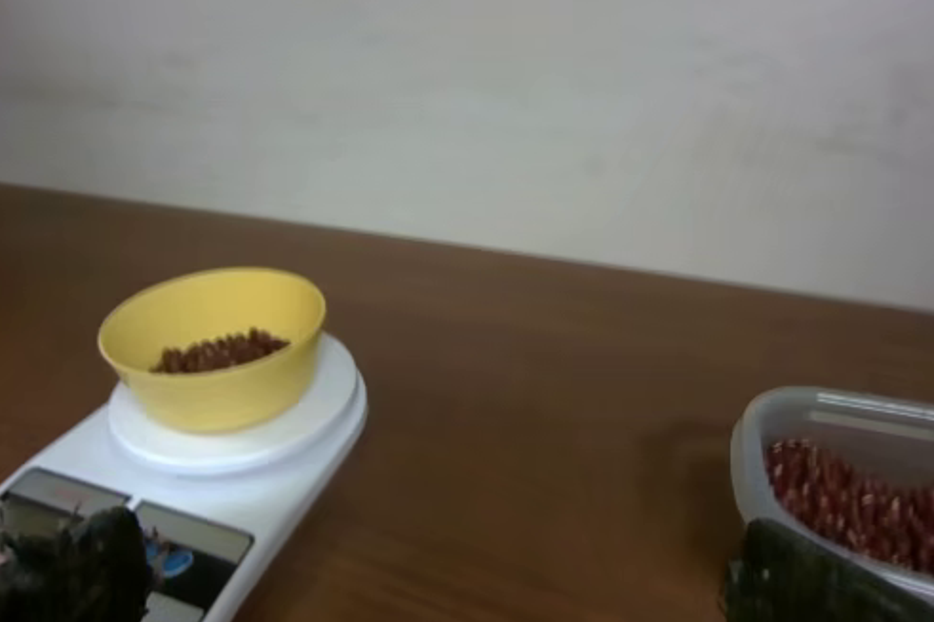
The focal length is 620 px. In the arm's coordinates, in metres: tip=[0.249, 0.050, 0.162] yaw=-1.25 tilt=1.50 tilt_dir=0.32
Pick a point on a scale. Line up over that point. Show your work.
Scale: pixel (219, 489)
Going straight down, the gripper lands: below the image
Error right in the image ≈ -0.116 m
Error up in the image ≈ 0.165 m
Image right, in the arm's axes = (cos(yaw), sin(yaw)) = (cos(-1.25), sin(-1.25)) = (0.315, -0.949)
Image up, in the arm's axes = (-sin(yaw), cos(yaw)) = (0.949, 0.315)
Move = error right · image right + error up · image up = -0.116 · (0.315, -0.949) + 0.165 · (0.949, 0.315) = (0.120, 0.162) m
Target = tip + move = (0.249, 0.050) + (0.120, 0.162) = (0.369, 0.212) m
Distance to move = √(0.120² + 0.162²) = 0.202 m
Already lined up (within 0.02 m)? 0.202 ≥ 0.02, so no
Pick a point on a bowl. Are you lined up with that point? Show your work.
Bowl: pixel (208, 303)
Going straight down, the gripper lands: below the image
Error right in the image ≈ -0.153 m
Error up in the image ≈ 0.279 m
Image right, in the arm's axes = (cos(yaw), sin(yaw)) = (cos(-1.25), sin(-1.25)) = (0.315, -0.949)
Image up, in the arm's axes = (-sin(yaw), cos(yaw)) = (0.949, 0.315)
Move = error right · image right + error up · image up = -0.153 · (0.315, -0.949) + 0.279 · (0.949, 0.315) = (0.217, 0.233) m
Target = tip + move = (0.249, 0.050) + (0.217, 0.233) = (0.466, 0.283) m
Distance to move = √(0.217² + 0.233²) = 0.318 m
Lined up (within 0.02 m)? 0.318 ≥ 0.02, so no
